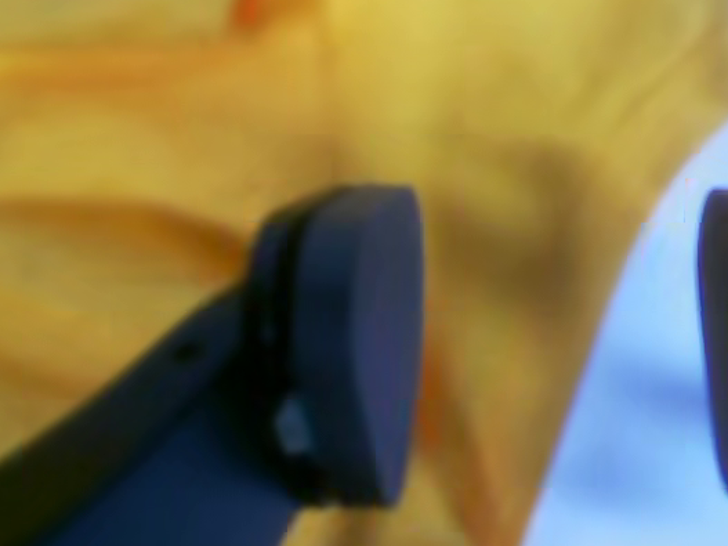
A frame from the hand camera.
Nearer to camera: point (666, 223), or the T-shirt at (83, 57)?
point (666, 223)

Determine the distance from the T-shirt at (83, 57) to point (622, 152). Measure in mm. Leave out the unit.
137

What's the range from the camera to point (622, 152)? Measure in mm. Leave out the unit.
161

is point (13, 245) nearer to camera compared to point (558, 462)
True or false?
false

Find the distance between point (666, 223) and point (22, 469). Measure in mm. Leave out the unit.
130

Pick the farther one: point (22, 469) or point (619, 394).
point (619, 394)

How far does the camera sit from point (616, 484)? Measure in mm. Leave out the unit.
167

